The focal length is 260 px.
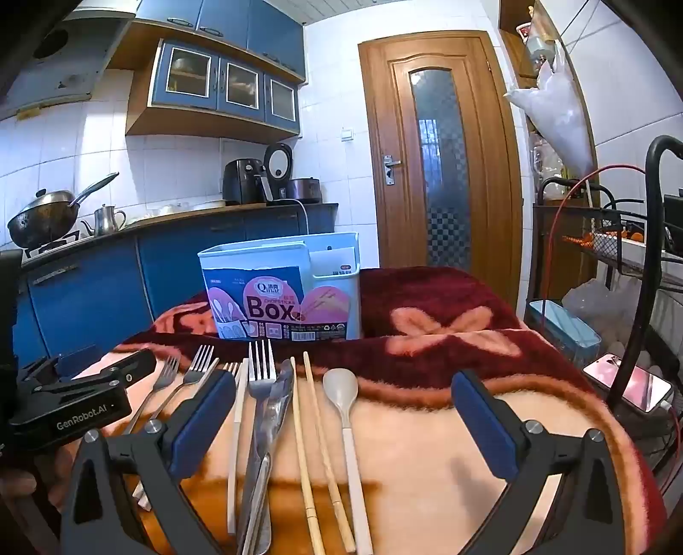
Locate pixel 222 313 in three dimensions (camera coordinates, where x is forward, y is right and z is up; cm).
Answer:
(28.8, -14.3, -2.1)

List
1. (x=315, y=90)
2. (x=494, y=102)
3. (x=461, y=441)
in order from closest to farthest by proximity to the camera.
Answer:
1. (x=461, y=441)
2. (x=494, y=102)
3. (x=315, y=90)

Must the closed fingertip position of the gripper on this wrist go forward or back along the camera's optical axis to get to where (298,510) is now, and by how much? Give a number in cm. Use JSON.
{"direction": "back", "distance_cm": 2.9}

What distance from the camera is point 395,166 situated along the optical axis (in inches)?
53.51

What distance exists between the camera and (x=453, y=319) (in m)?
0.320

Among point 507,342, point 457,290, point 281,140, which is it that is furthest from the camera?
point 281,140

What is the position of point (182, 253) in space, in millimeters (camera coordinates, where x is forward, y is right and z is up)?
(739, -524, 140)

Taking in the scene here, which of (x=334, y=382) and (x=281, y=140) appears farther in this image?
(x=281, y=140)

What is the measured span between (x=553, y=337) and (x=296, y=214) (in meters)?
1.216

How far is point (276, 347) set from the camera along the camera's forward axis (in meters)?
0.273

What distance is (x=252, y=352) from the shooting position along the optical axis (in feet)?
0.781

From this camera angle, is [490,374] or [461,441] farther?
[490,374]

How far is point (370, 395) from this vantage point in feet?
0.628

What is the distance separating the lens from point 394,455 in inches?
5.26

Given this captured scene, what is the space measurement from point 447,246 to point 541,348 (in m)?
1.300

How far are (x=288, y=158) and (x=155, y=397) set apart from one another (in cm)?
173.4

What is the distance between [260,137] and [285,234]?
0.823 m

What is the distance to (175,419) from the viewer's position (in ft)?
0.215

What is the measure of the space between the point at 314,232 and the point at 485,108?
1251mm

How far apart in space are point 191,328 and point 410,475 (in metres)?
0.379

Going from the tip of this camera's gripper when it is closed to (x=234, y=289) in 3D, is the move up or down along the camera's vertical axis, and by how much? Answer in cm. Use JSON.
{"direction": "up", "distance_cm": 4.4}

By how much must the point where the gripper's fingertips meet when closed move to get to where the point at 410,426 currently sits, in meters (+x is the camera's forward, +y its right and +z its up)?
(0.026, 0.044, -0.050)

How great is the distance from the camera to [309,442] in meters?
0.151

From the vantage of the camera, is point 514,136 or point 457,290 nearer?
point 457,290

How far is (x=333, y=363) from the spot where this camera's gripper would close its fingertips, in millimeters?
113

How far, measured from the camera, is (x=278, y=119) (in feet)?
4.311

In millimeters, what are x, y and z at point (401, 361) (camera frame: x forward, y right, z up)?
(230, 54, -60)
